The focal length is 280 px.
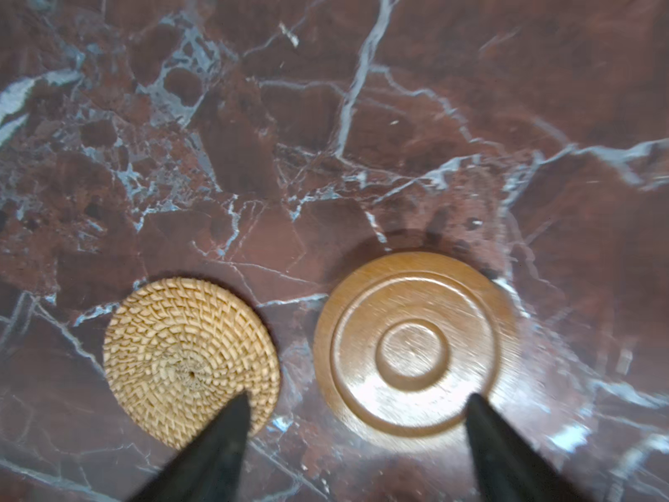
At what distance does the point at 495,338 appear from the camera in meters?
0.141

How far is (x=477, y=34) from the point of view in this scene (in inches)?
4.97

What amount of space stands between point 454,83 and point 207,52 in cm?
12.3

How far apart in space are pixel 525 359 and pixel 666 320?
7.4 centimetres

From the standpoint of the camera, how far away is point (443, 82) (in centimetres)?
13.2

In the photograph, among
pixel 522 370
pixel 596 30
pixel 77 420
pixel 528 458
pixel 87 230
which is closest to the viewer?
pixel 528 458

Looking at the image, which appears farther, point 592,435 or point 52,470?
point 52,470

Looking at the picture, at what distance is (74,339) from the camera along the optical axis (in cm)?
18.7

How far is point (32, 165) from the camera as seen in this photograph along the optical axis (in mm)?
170

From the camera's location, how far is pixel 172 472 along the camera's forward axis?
0.066 meters

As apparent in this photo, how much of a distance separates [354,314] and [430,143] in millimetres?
91

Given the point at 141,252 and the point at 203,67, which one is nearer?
the point at 203,67

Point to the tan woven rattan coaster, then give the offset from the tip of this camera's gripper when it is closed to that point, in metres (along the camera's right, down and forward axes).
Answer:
(192, 360), offset (-0.090, 0.010, 0.078)

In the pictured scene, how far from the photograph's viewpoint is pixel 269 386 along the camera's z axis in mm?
170

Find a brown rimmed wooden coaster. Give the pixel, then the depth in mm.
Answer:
(413, 347), 152 mm

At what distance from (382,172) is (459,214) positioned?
0.148 ft

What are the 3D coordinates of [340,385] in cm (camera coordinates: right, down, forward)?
(0.4, 7.0, 15.8)

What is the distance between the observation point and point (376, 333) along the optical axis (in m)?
0.151

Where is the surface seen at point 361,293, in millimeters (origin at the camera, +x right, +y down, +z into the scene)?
(15, 21, 146)
